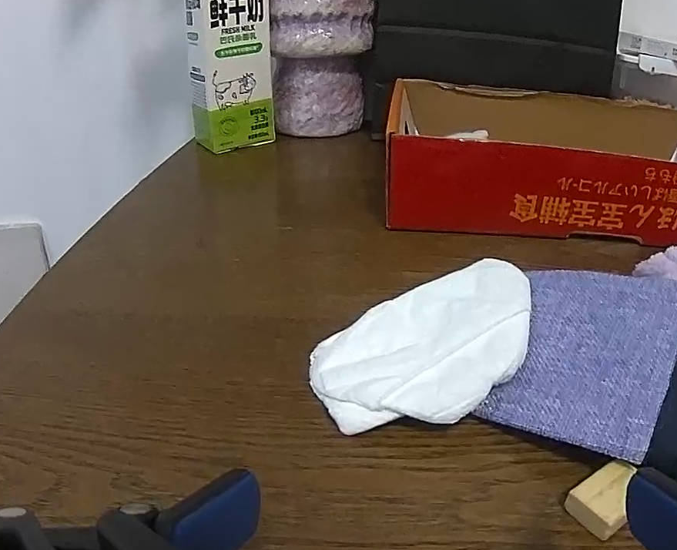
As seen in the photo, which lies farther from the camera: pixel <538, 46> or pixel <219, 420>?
pixel <538, 46>

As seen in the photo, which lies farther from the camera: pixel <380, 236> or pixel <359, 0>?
pixel <359, 0>

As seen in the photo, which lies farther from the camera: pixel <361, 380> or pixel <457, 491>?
pixel <361, 380>

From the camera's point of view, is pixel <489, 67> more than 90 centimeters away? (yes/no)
no

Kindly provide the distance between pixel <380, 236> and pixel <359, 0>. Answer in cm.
30.6

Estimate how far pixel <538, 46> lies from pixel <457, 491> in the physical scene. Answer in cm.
49.6

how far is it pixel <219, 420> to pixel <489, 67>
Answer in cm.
47.3

